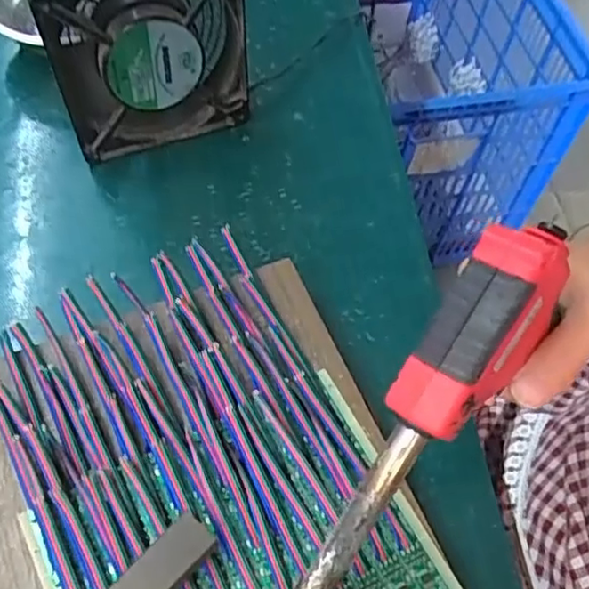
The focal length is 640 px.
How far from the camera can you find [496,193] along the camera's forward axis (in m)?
1.15

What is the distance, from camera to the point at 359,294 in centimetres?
40.3

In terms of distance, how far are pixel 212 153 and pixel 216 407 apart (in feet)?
0.70

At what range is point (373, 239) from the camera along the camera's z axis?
16.95 inches

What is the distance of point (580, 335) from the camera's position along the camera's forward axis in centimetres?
27.5

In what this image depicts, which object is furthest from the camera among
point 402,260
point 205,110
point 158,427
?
point 205,110

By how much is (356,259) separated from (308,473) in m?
0.16

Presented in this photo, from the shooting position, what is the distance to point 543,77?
3.664ft

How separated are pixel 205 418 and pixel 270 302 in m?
0.08

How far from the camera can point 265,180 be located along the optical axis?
17.68 inches

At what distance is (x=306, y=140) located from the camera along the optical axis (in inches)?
18.61

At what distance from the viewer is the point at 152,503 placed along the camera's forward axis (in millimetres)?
290

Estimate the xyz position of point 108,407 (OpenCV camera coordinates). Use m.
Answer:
(-0.092, 0.056, 0.311)

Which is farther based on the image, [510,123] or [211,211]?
[510,123]

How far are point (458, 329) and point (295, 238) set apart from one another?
0.665 ft

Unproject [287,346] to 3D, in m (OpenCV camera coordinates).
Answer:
(-0.004, 0.028, 0.334)

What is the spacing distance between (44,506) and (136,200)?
0.728 ft

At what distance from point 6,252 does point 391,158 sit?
26.1cm

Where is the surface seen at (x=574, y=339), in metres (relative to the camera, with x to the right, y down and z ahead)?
(0.119, 0.020, 0.275)

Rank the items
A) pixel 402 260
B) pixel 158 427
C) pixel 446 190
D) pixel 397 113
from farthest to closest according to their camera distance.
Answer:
pixel 446 190
pixel 397 113
pixel 402 260
pixel 158 427

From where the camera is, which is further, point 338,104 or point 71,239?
point 338,104

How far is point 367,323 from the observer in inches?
15.43

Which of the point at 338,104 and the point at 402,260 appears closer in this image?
the point at 402,260
